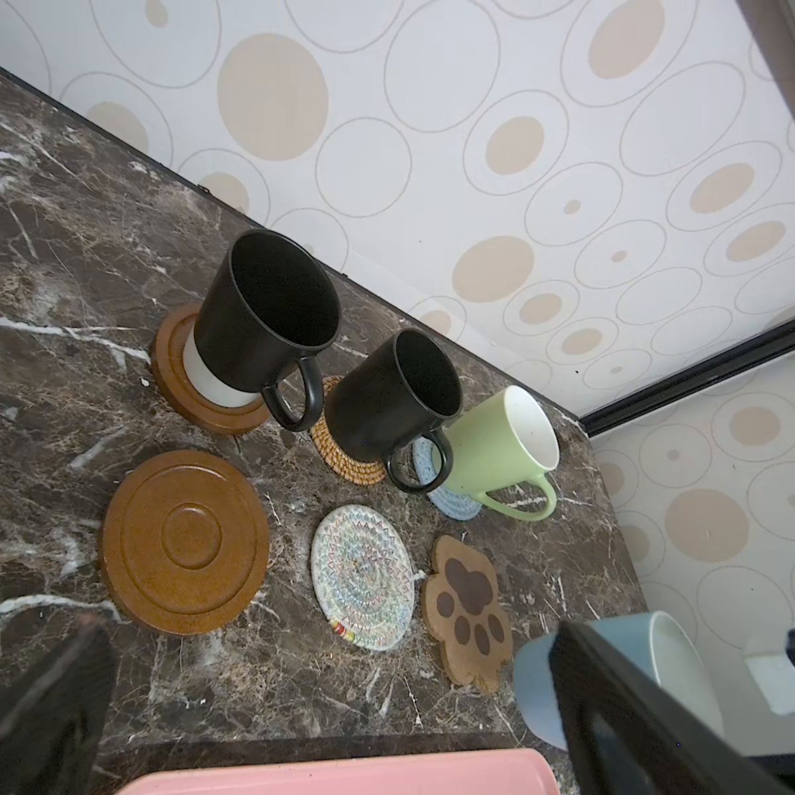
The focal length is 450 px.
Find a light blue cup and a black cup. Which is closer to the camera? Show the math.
Light blue cup: pixel (650, 638), depth: about 27.5 cm
Black cup: pixel (389, 404), depth: about 35.8 cm
Depths: 27.5 < 35.8
Answer: light blue cup
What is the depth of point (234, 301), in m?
0.27
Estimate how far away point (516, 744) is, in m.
0.39
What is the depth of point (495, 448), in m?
0.41
